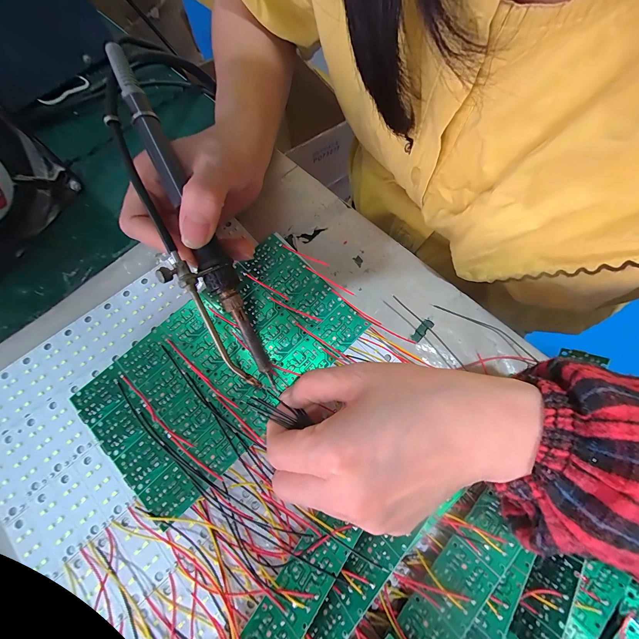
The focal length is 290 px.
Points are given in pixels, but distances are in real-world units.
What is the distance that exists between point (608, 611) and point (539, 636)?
0.135ft

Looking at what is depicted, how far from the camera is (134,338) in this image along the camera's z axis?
0.212 m

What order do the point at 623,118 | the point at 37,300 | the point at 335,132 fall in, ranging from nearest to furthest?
the point at 623,118, the point at 37,300, the point at 335,132

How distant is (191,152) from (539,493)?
0.246m

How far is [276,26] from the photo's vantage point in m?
0.252

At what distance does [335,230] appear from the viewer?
24.5 centimetres

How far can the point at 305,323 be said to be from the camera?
20.4cm

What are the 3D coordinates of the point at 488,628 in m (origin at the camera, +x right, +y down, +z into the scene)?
(0.087, 0.159, 0.152)

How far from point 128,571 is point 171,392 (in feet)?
0.334

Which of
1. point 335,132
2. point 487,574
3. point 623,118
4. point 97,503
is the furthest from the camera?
point 335,132

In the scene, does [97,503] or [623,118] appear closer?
[623,118]

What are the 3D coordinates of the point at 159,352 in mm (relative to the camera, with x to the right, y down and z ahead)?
(-106, 22, 195)

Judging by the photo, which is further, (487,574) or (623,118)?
(487,574)

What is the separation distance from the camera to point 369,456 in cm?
12.0

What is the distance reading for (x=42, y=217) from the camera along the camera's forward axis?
233 millimetres

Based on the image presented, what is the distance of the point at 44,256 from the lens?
0.756ft

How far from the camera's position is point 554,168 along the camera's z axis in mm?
138

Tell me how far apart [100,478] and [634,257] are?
0.313 meters

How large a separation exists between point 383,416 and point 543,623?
143 millimetres

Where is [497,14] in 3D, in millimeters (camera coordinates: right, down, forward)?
(75, -128, 124)

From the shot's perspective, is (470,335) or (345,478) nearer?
(345,478)

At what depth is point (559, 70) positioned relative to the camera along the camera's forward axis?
12.7cm

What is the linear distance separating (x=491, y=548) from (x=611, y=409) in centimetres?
10.3
